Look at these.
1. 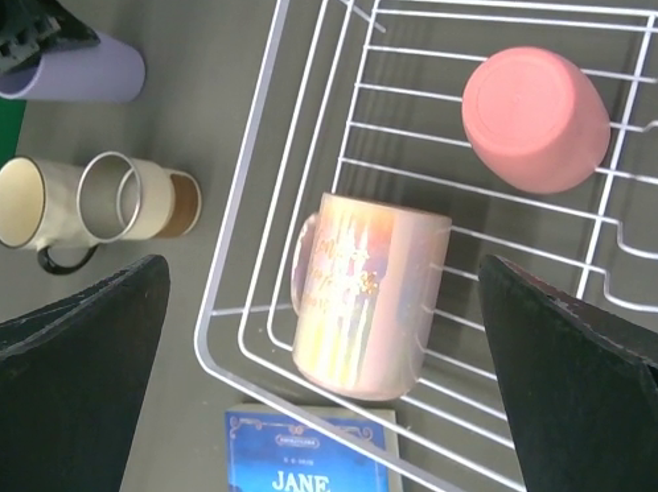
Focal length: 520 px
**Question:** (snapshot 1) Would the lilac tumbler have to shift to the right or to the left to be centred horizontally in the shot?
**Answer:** right

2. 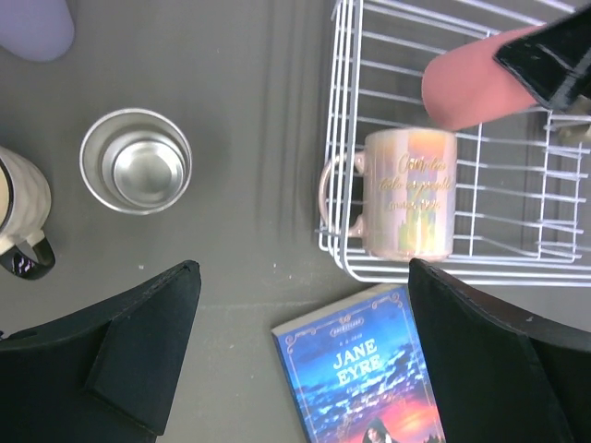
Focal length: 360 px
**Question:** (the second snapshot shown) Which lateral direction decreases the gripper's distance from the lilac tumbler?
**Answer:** left

